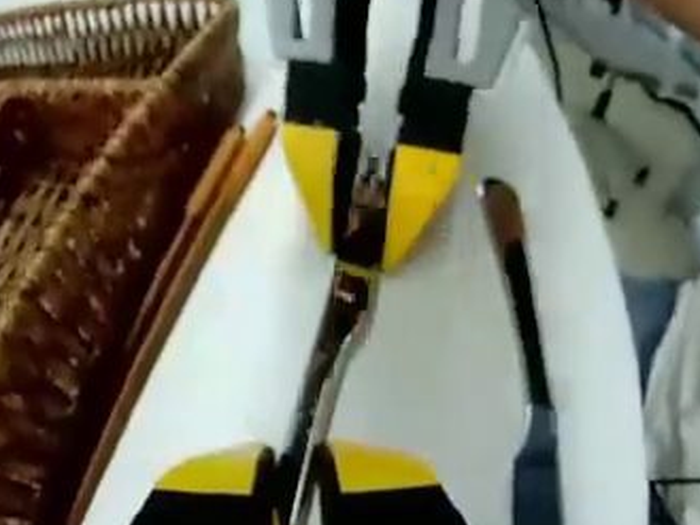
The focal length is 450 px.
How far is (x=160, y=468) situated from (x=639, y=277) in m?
0.520

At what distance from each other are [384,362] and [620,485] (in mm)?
99

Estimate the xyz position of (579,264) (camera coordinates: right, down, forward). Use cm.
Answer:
(10.1, 0.1, 17.9)

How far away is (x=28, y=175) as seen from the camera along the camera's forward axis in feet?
0.557

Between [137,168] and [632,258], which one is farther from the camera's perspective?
[632,258]

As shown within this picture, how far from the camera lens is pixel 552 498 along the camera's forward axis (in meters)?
0.119

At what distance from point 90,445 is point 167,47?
22.0 centimetres

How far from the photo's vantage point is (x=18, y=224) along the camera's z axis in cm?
15.5

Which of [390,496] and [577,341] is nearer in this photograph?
[390,496]

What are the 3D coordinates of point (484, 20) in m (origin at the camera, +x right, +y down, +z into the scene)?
(0.042, -0.070, 0.115)

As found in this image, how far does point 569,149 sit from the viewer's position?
0.229 metres

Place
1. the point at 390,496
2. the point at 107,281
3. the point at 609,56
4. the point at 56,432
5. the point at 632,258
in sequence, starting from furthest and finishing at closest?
1. the point at 632,258
2. the point at 609,56
3. the point at 107,281
4. the point at 56,432
5. the point at 390,496

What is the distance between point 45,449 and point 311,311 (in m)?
0.098

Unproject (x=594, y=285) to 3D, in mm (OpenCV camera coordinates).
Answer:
(106, 10, 173)

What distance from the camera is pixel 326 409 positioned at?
134 millimetres

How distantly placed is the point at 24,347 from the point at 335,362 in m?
0.094

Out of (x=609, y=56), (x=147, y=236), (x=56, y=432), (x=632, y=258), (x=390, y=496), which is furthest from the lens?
(x=632, y=258)

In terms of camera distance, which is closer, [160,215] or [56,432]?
[56,432]

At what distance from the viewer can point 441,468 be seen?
125mm

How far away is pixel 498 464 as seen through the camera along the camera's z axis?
0.127 meters

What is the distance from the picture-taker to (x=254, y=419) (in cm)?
12.9

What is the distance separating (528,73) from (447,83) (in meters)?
0.198

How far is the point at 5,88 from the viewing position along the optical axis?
0.148 metres
